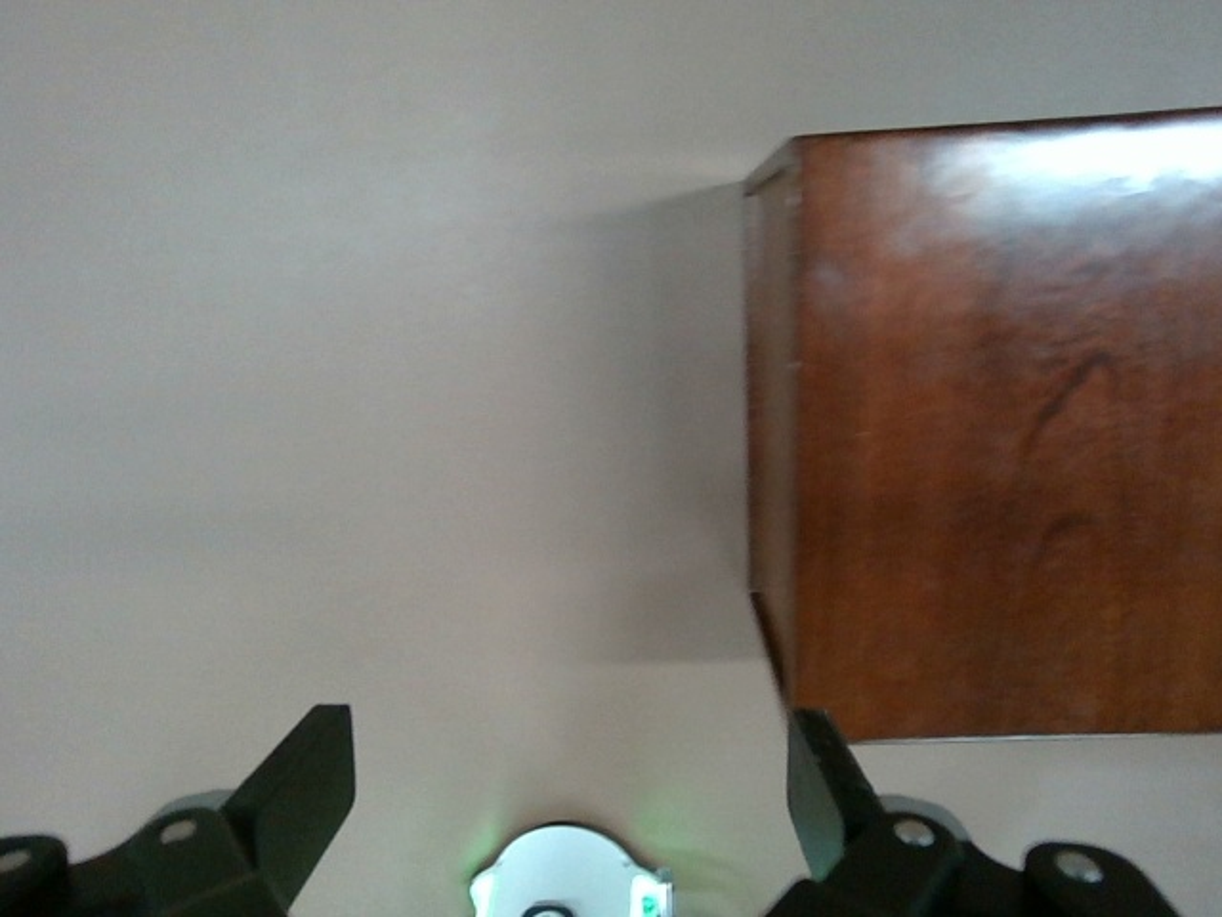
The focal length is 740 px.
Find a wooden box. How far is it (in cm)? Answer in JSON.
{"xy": [986, 304], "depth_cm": 37.6}
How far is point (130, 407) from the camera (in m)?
0.64
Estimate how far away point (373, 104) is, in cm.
56.2
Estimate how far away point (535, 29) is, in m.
0.54
